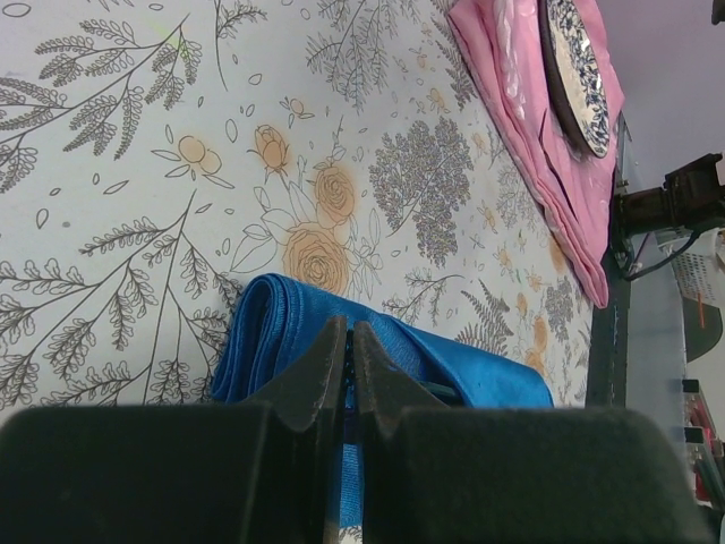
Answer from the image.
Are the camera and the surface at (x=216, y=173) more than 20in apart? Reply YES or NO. NO.
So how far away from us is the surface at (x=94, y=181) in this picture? The depth is 5.4in.
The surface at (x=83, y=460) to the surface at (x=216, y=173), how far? Straight line: 6.0in.
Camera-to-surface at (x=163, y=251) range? Maybe 5.9in.
